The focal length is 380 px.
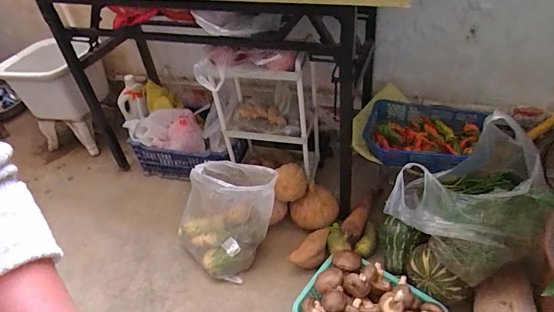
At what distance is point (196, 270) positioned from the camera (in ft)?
3.784

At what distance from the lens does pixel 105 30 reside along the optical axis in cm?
114.3

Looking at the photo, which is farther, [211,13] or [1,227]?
[211,13]

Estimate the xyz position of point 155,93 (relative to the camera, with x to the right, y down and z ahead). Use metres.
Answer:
(-0.466, -0.240, 1.453)

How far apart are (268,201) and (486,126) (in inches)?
22.45

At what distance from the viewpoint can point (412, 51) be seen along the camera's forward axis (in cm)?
122.4

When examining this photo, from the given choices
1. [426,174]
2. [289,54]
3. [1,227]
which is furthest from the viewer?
[289,54]

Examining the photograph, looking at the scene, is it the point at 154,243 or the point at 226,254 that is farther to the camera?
the point at 154,243

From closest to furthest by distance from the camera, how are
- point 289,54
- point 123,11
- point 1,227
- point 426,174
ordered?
point 1,227 < point 426,174 < point 289,54 < point 123,11

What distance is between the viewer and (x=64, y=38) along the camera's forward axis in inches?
44.51

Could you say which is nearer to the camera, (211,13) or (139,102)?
(211,13)

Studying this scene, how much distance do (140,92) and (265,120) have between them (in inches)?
23.94

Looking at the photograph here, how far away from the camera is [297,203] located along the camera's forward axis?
121.6cm

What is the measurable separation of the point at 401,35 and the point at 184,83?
862 mm

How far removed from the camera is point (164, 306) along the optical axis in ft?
3.462

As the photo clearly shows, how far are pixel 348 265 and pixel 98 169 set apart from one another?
3.549ft

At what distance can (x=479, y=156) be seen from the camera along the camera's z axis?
818mm

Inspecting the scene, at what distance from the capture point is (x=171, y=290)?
112.1cm

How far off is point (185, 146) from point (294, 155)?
40.4 centimetres

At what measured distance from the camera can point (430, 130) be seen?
40.39 inches

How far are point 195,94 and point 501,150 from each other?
1.149 meters

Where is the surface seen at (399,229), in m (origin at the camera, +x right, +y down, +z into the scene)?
(0.341, 0.205, 1.046)

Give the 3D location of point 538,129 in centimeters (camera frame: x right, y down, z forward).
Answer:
(73.0, -7.4, 105.2)
